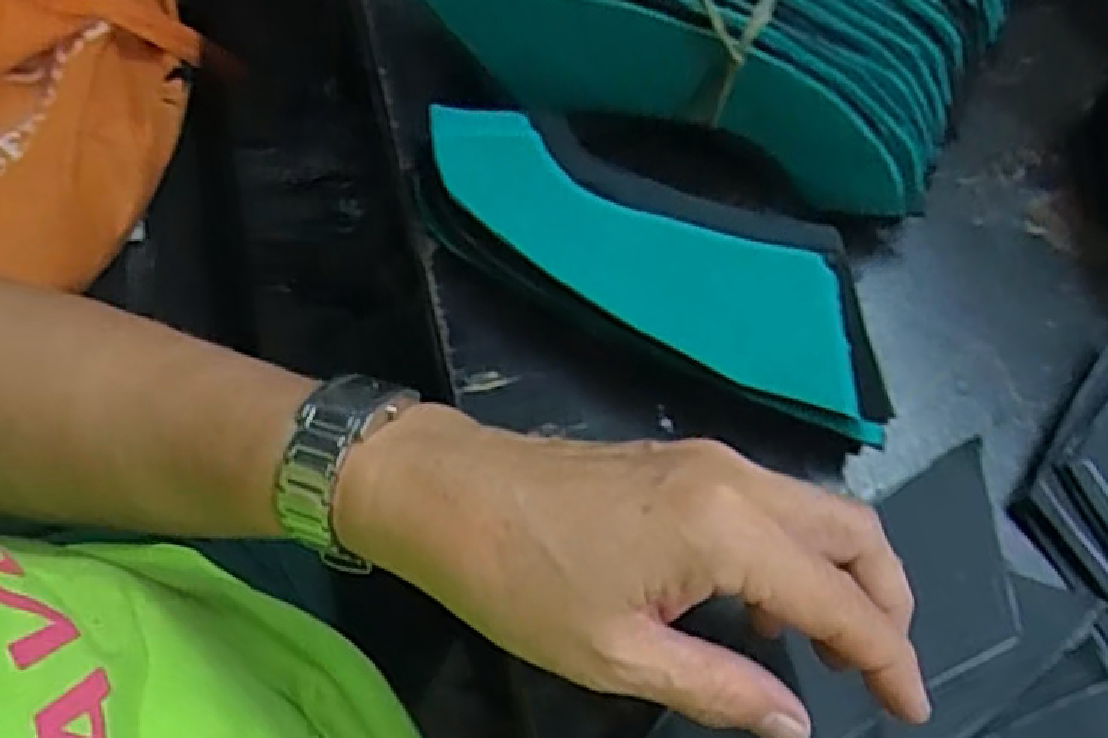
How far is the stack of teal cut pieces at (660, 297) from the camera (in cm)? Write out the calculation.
Endpoints: (431, 164), (873, 351)
Actual span ~ 17.8 cm
Span in the image = sqrt((873 - 431)**2 + (351 - 164)**2) = 480 px
Focal length ~ 910 px
Depth = focal length * actual span / span in the image = 910 * 17.8 / 480 = 33.7 cm
